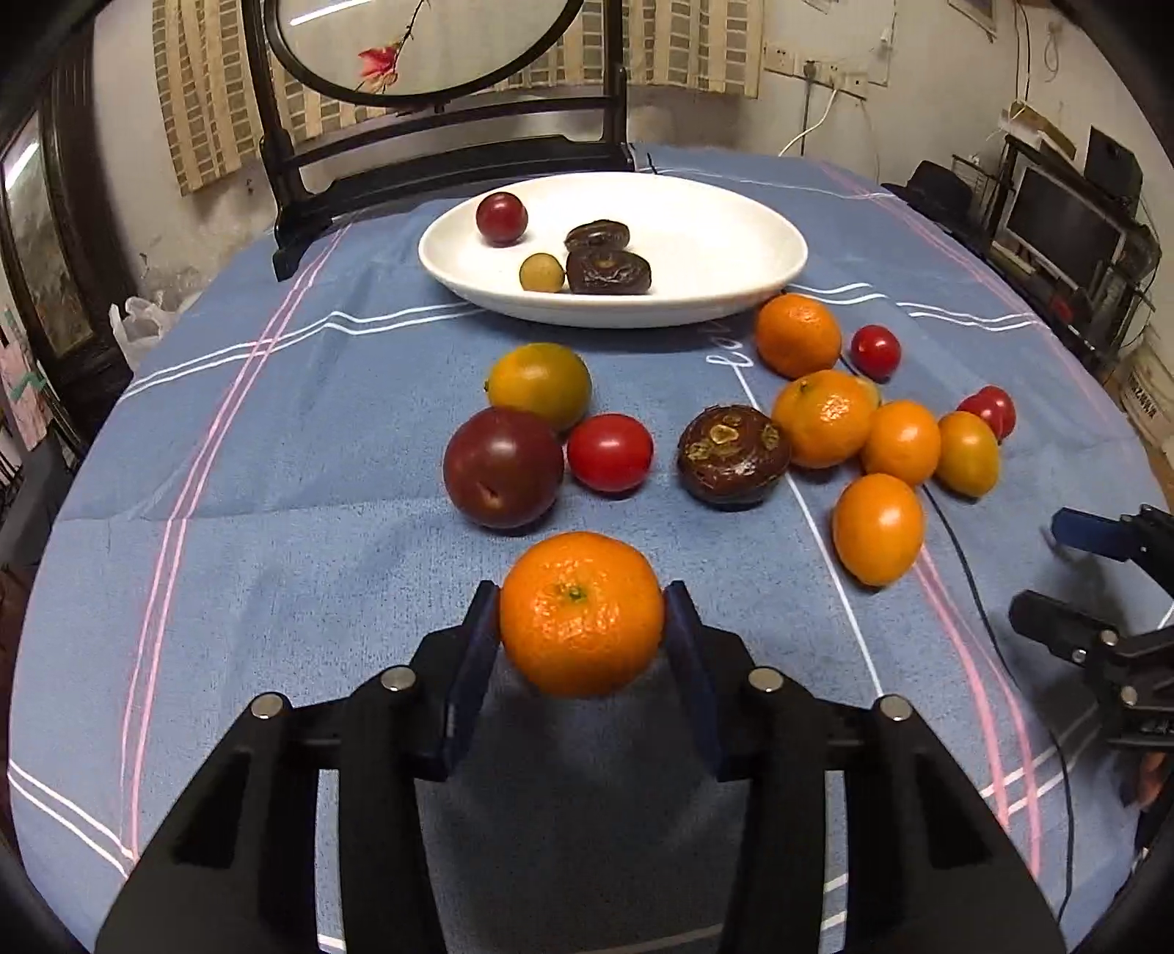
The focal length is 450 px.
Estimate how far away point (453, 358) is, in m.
0.218
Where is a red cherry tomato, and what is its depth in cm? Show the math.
Location: (610, 452)
Edges: (610, 413), (610, 496)
Size in pixels = 496 − 413 = 83 px
Actual size ≈ 2.9 cm
Depth = focal length × actual size ÷ size in pixels = 450 × 2.9 ÷ 83 = 15.7 cm
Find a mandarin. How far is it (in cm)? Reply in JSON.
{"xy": [582, 613], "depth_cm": 10.2}
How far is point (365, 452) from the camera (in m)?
0.182
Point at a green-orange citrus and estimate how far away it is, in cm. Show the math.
Location: (540, 386)
Edges: (496, 362), (591, 401)
Size in pixels = √((591 − 496)² + (401 − 362)²) = 103 px
Actual size ≈ 4.0 cm
Depth = focal length × actual size ÷ size in pixels = 450 × 4.0 ÷ 103 = 17.5 cm
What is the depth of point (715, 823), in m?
0.096
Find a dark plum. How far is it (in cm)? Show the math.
Location: (503, 468)
Edges: (487, 528), (519, 409)
Size in pixels = √((519 − 487)² + (528 − 409)²) = 123 px
Actual size ≈ 4.1 cm
Depth = focal length × actual size ÷ size in pixels = 450 × 4.1 ÷ 123 = 15.0 cm
